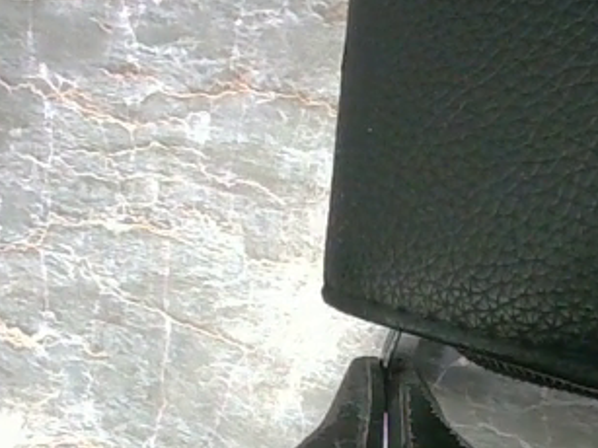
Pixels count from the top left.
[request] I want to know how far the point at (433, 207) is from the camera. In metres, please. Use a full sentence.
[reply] From the viewpoint of this photo, the point at (433, 207) is 0.117 metres away.
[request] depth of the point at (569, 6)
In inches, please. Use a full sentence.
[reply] From where the picture was taken, the point at (569, 6) is about 4.1 inches away.
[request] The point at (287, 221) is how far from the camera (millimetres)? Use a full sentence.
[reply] The point at (287, 221) has a depth from the camera of 160 millimetres.
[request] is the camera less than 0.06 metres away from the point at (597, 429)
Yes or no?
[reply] no
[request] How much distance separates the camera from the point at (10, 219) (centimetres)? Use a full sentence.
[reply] From where the picture was taken, the point at (10, 219) is about 18.8 centimetres away.
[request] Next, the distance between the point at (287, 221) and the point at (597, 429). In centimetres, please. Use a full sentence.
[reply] In the real scene, the point at (287, 221) and the point at (597, 429) are separated by 7.4 centimetres, point to point.
